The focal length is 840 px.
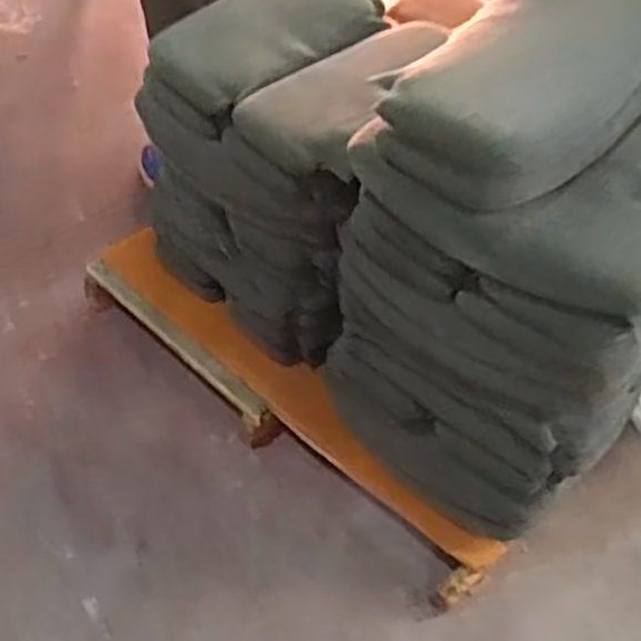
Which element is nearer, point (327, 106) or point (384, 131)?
point (384, 131)

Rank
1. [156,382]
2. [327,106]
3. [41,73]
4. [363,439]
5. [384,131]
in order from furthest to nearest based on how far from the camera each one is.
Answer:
[41,73] > [156,382] > [363,439] > [327,106] > [384,131]

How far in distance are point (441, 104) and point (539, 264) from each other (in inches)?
9.20

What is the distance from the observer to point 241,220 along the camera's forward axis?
1.517m

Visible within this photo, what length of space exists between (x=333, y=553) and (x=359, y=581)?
6.9cm

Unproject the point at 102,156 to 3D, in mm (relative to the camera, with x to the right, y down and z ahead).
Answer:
(-580, -432, 2184)

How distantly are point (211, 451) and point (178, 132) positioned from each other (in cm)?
64.7

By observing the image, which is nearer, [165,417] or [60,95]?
[165,417]

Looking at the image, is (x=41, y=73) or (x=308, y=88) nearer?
(x=308, y=88)

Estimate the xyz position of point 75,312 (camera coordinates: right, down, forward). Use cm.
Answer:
(-55.5, -2.0, 183.4)

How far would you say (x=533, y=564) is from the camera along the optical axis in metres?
1.644

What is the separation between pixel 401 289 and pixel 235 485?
0.545 metres

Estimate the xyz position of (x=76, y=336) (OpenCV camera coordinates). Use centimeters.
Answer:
(-53.9, 3.5, 178.7)

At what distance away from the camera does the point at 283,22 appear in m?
1.511

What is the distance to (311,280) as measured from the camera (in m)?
1.488

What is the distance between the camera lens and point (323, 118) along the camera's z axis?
140.5 centimetres

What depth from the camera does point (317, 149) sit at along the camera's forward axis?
1.287m

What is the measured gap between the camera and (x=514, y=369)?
4.110 ft

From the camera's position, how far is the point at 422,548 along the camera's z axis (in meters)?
1.567

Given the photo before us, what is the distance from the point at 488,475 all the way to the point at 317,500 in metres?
0.350

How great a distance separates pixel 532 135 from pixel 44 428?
3.444 feet

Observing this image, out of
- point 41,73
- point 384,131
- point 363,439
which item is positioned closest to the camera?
point 384,131

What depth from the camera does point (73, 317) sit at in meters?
1.821
